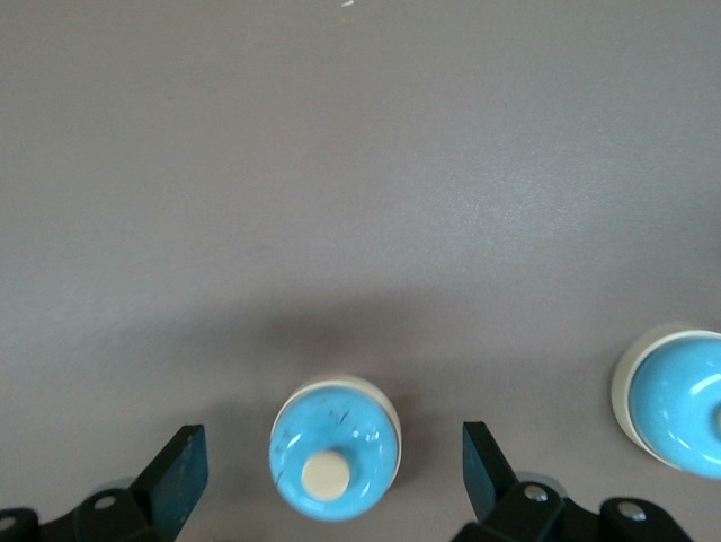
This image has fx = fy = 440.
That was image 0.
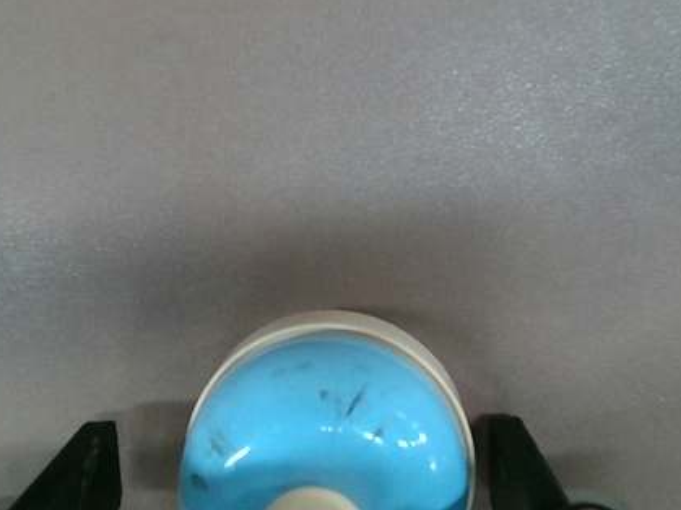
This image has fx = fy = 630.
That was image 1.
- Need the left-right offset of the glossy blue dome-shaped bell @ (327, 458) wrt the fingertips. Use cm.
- 0.7 cm to the right
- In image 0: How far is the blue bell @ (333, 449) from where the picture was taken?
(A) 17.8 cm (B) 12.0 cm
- (A)
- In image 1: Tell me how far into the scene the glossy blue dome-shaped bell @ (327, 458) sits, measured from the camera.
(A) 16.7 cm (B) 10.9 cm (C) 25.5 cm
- (B)
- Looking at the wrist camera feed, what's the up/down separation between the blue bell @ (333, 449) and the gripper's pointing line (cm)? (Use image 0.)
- 1.4 cm down
